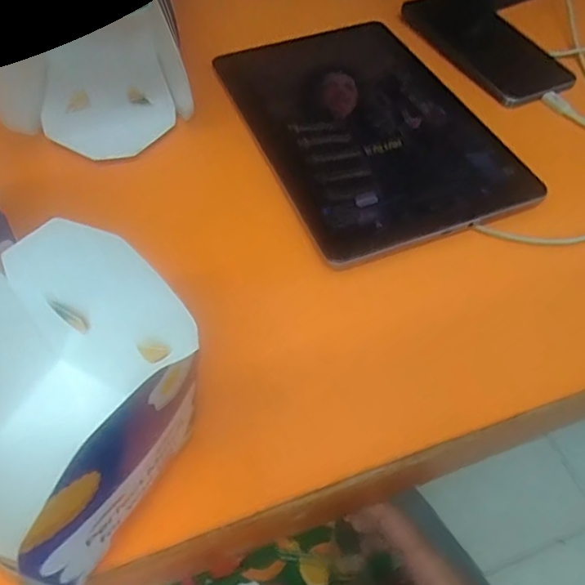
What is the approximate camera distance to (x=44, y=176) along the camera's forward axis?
38.6 cm

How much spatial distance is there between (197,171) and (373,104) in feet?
0.48

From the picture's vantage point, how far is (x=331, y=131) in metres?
0.41

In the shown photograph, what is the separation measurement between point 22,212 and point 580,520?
1.11m

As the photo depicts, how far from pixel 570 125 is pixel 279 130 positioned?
232 millimetres

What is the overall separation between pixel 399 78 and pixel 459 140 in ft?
0.28

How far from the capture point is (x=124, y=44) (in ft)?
1.50

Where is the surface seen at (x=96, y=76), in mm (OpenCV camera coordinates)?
(-157, -172, 442)

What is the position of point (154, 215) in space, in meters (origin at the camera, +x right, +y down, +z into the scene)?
(-0.094, -0.052, 0.377)

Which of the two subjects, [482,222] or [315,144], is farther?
[315,144]

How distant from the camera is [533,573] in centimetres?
102.6

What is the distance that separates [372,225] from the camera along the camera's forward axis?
36.0cm

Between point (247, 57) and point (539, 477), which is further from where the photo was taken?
point (539, 477)

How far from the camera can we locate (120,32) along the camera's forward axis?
46.3 centimetres

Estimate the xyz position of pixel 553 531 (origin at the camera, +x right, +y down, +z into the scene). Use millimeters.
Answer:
(495, 453, 1052)

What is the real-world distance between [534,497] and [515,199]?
2.932 ft

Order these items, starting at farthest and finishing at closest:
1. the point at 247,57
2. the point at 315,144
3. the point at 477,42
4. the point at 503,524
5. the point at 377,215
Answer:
the point at 503,524
the point at 477,42
the point at 247,57
the point at 315,144
the point at 377,215

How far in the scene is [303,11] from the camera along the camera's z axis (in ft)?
1.88

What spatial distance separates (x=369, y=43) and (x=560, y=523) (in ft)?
3.21

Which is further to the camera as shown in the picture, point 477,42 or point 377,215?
point 477,42

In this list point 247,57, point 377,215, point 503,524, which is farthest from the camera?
point 503,524

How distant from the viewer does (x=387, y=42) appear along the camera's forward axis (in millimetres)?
489

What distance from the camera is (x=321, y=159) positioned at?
0.40 m
